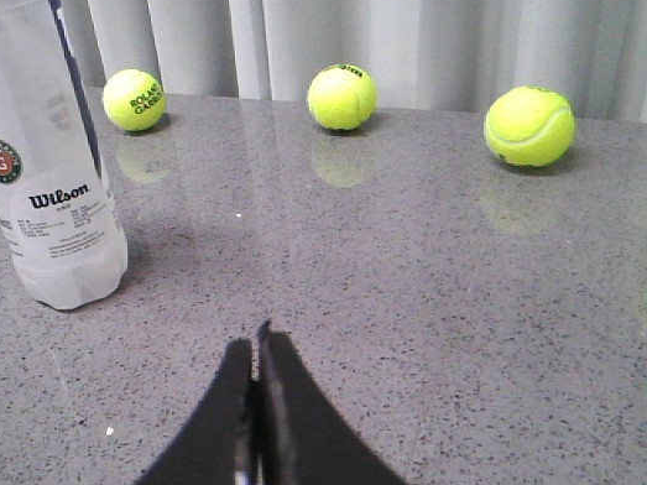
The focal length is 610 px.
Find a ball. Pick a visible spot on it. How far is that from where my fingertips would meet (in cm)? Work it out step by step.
Where the fingertips would meet: pixel (264, 381), depth ≈ 11.7 cm
Ball: pixel (528, 124), depth ≈ 48.4 cm
Ahead = object depth - fingertip depth = 48.4 - 11.7 = 36.7 cm
Right of the fingertips ≈ 21.8 cm
Down from the fingertips ≈ -10.3 cm
Distance = √(ahead² + right² + down²) = √(36.7² + 21.8² + (-10.3)²) = 43.9 cm
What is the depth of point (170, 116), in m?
0.73
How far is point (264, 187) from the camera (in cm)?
54.3
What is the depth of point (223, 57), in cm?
77.7
